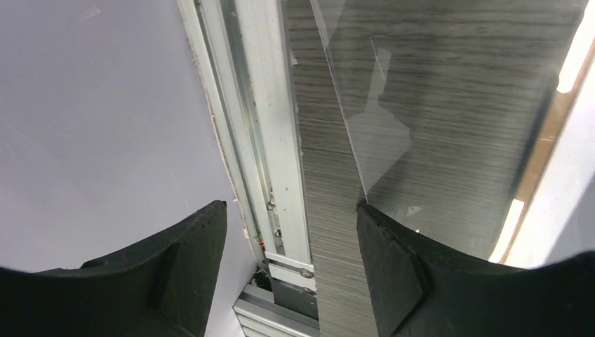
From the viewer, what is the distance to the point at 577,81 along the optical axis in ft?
0.275

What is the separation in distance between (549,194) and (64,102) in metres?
0.195

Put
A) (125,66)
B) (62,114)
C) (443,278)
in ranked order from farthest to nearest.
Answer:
(125,66) > (62,114) > (443,278)

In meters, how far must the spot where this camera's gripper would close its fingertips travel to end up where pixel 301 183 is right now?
0.037

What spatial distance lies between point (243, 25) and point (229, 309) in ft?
0.911

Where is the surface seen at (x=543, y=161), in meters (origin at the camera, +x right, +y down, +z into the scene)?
(0.083, -0.003, 0.101)

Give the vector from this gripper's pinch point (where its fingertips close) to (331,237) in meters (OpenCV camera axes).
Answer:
(0.022, 0.021, 0.025)

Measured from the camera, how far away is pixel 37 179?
0.412 ft

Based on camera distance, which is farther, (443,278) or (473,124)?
(473,124)

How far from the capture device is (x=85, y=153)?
0.468 ft

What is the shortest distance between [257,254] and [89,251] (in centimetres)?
19.1

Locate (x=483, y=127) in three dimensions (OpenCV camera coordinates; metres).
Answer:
(0.063, -0.015, 0.102)

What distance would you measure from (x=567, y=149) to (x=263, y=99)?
122 millimetres

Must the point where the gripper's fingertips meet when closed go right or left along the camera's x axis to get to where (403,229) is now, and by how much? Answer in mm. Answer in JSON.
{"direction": "right", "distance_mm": 39}

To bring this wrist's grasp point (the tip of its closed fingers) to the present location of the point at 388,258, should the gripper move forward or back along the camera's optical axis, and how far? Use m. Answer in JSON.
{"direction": "back", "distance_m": 0.046}

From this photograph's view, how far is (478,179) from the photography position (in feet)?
0.376

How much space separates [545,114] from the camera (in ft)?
0.301

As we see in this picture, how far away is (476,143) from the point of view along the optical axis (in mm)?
107

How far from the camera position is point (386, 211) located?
0.145m

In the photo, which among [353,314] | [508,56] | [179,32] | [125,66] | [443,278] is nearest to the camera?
[443,278]

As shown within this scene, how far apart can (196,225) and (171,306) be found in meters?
0.031

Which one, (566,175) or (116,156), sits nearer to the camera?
(566,175)

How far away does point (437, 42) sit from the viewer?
0.092m

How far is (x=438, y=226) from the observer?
137 mm

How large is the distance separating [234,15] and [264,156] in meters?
0.079

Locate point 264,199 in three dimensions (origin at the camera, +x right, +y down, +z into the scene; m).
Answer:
(-0.022, 0.020, 0.209)

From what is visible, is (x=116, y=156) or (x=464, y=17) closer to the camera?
(x=464, y=17)
